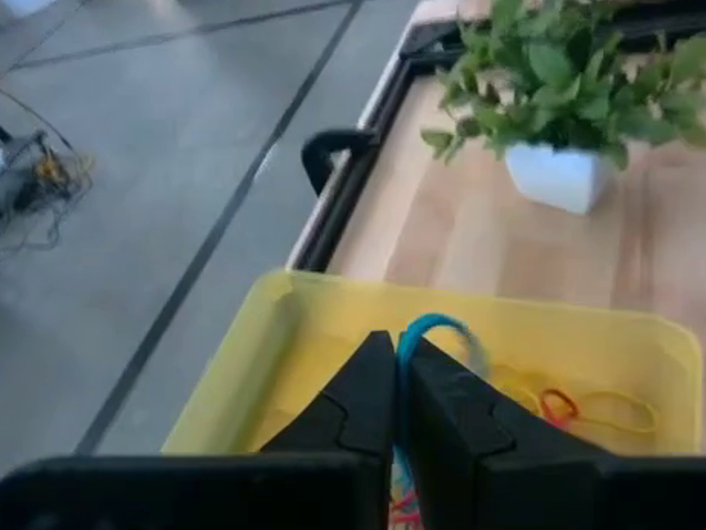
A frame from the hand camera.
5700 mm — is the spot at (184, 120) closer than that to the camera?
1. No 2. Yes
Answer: 2.
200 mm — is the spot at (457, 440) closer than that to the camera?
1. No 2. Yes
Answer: 2.
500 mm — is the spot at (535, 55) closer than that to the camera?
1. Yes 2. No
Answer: 1.
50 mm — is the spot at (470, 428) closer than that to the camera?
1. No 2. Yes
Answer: 1.
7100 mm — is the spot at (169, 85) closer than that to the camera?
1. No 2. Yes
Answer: 2.
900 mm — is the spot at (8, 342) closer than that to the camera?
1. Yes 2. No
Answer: 2.
